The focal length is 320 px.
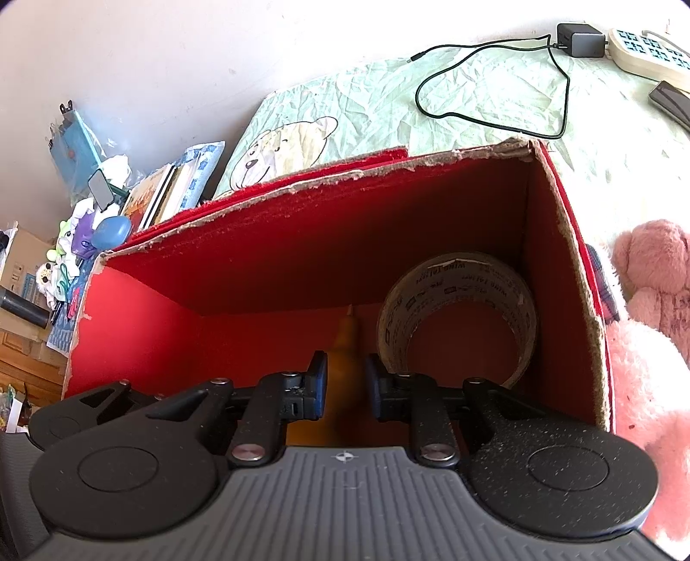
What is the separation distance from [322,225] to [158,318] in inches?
7.68

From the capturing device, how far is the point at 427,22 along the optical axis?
337 millimetres

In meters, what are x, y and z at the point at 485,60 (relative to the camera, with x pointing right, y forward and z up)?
(0.181, 0.319, 0.284)

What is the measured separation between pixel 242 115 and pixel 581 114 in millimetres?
554

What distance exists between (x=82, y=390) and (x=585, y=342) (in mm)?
286

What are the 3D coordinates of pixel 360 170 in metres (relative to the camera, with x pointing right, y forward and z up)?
(0.006, 0.121, 0.043)

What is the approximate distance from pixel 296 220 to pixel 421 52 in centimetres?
37.8

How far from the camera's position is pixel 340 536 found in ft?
0.12

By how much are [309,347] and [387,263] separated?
0.10 m

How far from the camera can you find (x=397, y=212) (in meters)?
0.14

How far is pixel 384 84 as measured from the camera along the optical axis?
1.214 ft

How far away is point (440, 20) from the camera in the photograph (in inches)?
13.02

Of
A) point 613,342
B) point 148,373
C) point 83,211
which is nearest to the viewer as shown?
point 613,342

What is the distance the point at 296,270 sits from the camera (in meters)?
0.20

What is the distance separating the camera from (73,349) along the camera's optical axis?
169mm

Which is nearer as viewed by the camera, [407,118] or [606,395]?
[606,395]

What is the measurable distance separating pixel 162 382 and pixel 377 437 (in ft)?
0.65

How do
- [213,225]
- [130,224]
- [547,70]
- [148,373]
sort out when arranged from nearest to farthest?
1. [213,225]
2. [148,373]
3. [547,70]
4. [130,224]

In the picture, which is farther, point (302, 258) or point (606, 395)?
point (302, 258)

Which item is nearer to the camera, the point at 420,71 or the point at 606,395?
the point at 606,395

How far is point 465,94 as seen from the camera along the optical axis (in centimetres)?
30.4

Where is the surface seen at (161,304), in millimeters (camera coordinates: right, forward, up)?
(-167, 258, -23)

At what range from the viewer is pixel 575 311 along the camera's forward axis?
7.7cm
